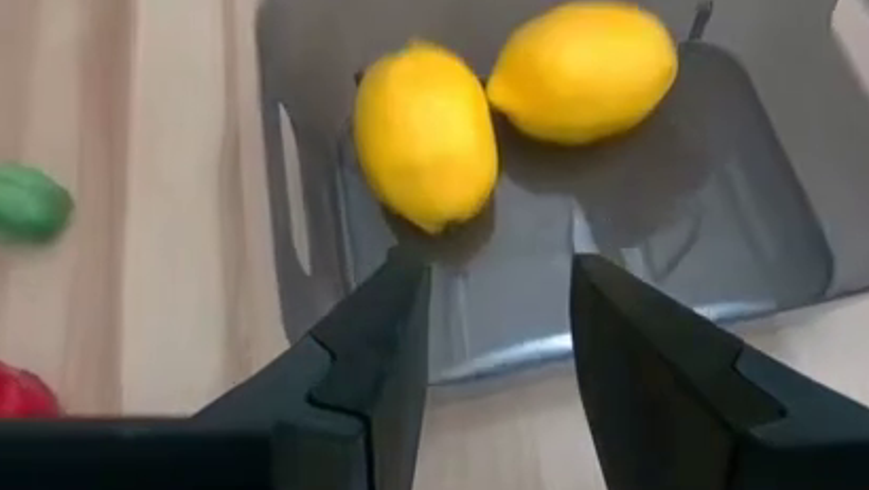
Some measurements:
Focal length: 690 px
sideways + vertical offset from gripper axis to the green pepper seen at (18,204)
You'd move 17.4 centimetres to the left and 5.2 centimetres down.

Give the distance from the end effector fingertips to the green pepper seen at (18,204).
Estimated at 22.9 centimetres.

